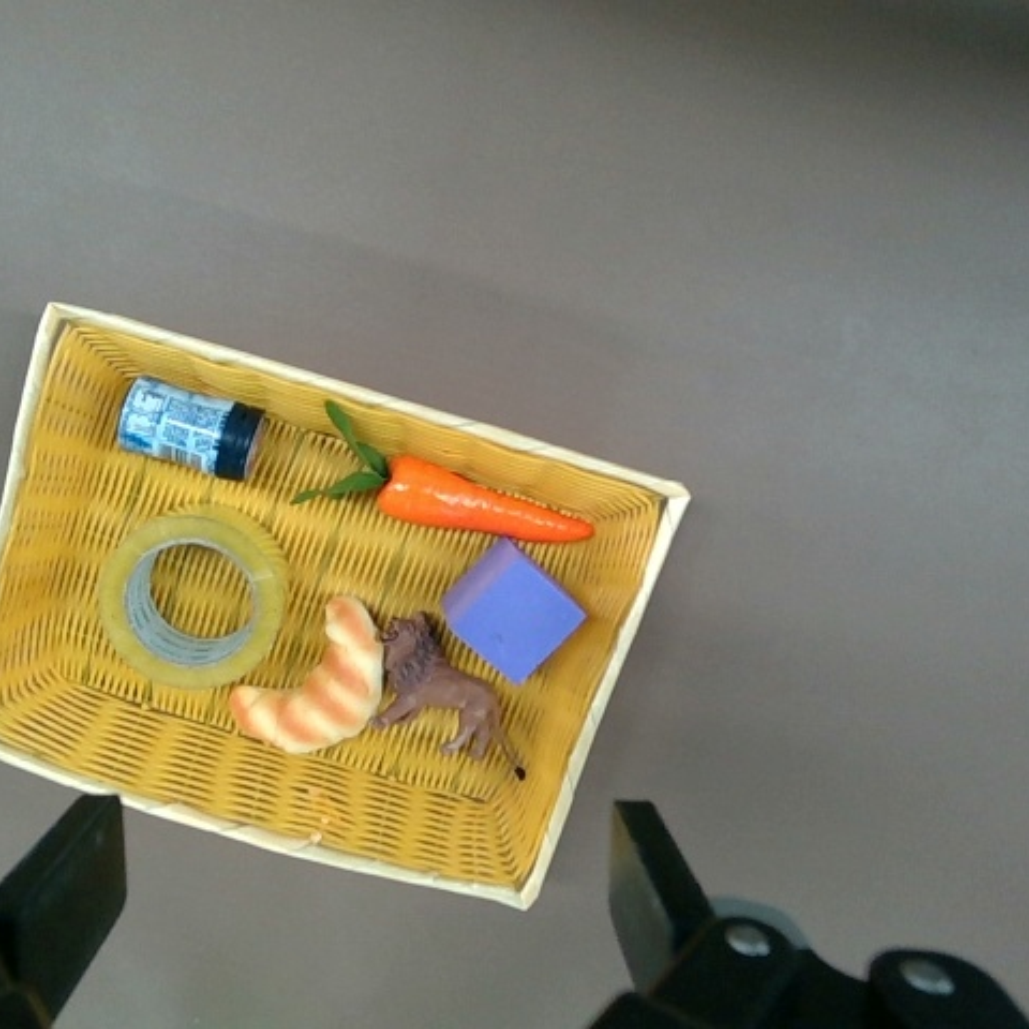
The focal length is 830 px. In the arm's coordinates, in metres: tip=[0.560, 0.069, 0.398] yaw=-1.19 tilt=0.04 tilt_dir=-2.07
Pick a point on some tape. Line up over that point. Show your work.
Tape: at (174, 659)
Where the gripper would land: (391, 520)
Gap right in the picture ≈ -0.138 m
Gap up in the picture ≈ -0.081 m
Picture right, in the arm's axes = (cos(yaw), sin(yaw)) = (cos(-1.19), sin(-1.19)) = (0.372, -0.928)
Picture up, in the arm's axes = (-sin(yaw), cos(yaw)) = (0.928, 0.372)
Move = gap right × picture right + gap up × picture up = -0.138 × (0.372, -0.928) + (-0.081) × (0.928, 0.372) = (-0.127, 0.098) m
Target = tip + move = (0.560, 0.069) + (-0.127, 0.098) = (0.433, 0.167) m
Distance to move = √((-0.127)² + 0.098²) = 0.160 m
Already lined up (within 0.02 m)? 0.160 ≥ 0.02, so no
